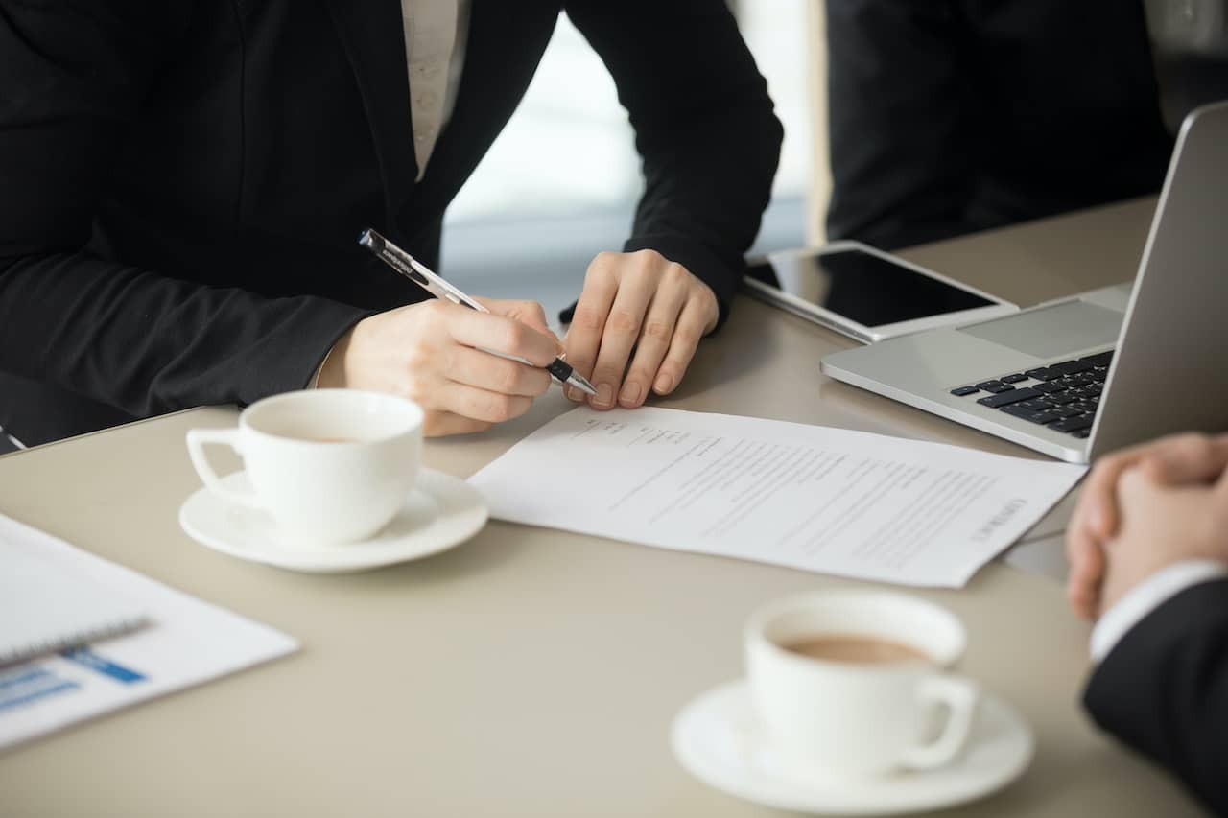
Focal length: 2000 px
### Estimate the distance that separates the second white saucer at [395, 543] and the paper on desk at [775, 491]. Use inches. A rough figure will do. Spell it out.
Eight inches

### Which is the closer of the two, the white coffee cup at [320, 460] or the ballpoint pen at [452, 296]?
The white coffee cup

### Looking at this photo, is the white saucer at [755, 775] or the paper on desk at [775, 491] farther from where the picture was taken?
The paper on desk

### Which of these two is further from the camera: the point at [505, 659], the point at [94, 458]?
The point at [94, 458]

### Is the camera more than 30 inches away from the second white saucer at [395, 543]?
Yes

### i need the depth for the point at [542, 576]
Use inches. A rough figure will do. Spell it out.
Thirty-seven inches

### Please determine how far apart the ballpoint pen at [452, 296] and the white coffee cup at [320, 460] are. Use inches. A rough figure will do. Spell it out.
Eleven inches

